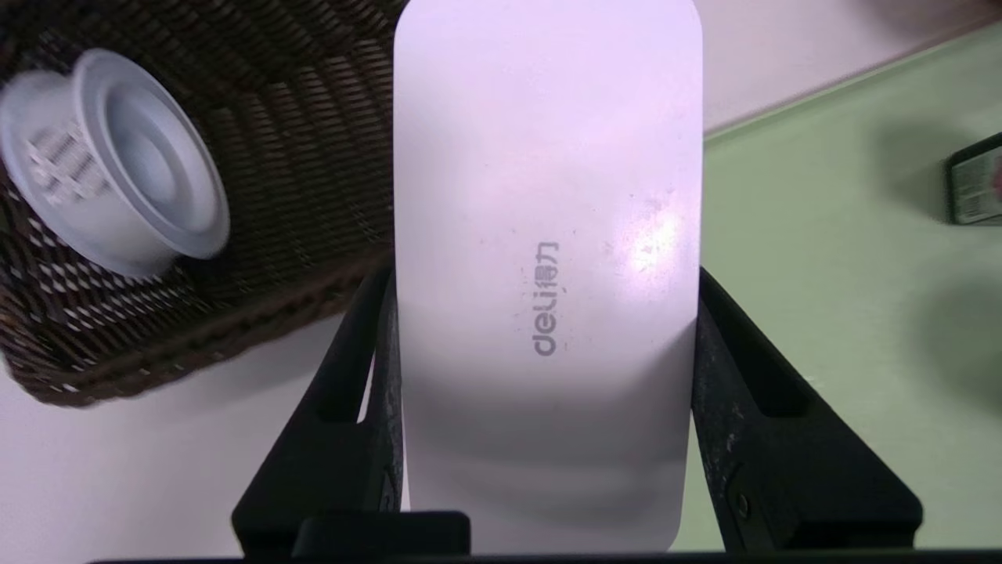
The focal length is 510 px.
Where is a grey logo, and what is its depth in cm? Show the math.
Pixel: (544, 294)
Edge pixels: (543, 356), (547, 242)
Span in the image = √((547 - 543)² + (356 - 242)²) = 114 px
True span ≈ 2.5 cm
Distance = focal length × true span / span in the image = 510 × 2.5 / 114 = 11.2 cm
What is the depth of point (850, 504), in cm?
6.9
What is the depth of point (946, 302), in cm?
27.3
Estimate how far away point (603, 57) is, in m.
0.10
